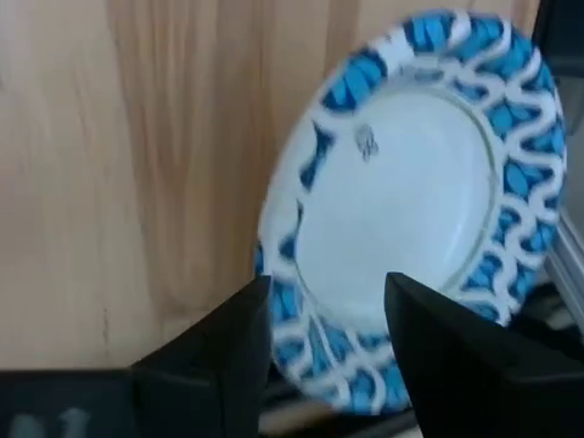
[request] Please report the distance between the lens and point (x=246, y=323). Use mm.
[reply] approx. 75 mm
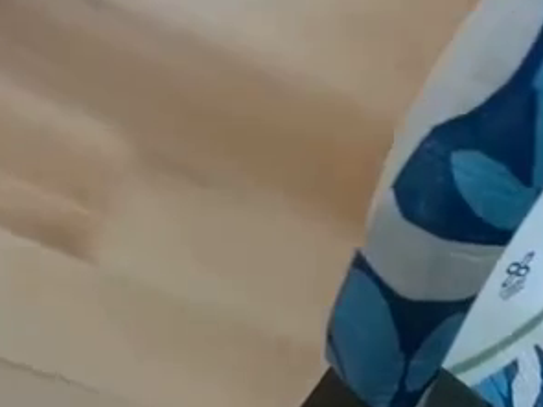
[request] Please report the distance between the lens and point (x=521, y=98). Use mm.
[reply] approx. 60 mm
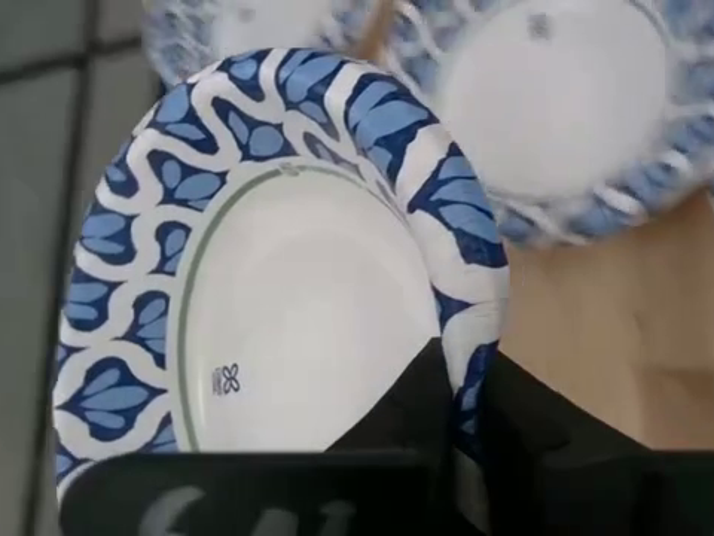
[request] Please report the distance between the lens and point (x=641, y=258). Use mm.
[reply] approx. 236 mm
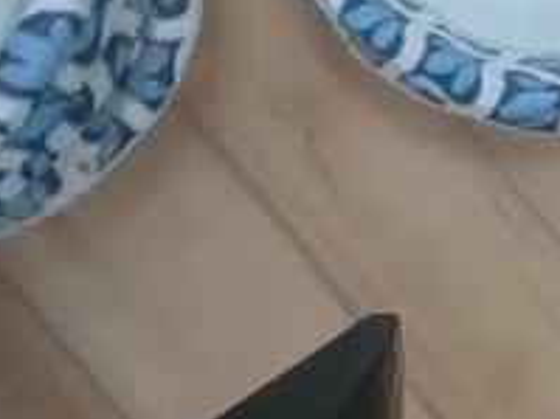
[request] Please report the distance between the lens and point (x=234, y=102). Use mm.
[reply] approx. 323 mm
